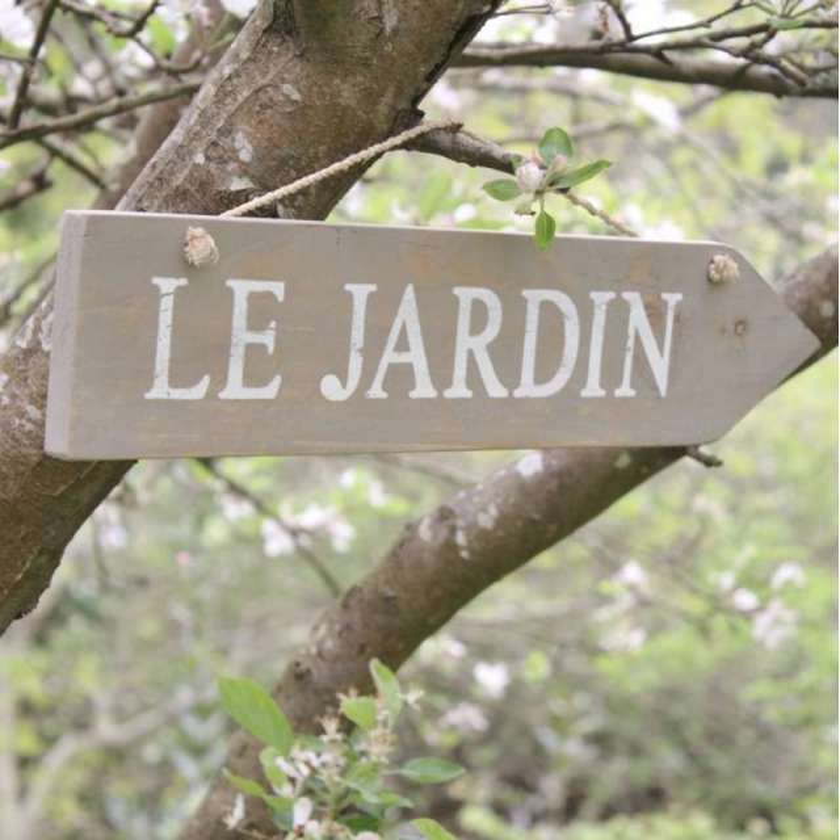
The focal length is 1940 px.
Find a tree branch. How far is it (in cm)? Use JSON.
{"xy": [465, 559], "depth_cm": 137.2}
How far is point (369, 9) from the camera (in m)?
0.990
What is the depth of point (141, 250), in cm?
92.5
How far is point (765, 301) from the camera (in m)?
1.127
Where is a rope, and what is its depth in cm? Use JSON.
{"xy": [341, 167], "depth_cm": 98.7}
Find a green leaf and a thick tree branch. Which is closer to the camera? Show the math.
Green leaf: at (256, 713), depth ≈ 113.6 cm
Thick tree branch: at (651, 68), depth ≈ 135.9 cm
Comparison: 113.6 < 135.9
Closer to the camera: green leaf
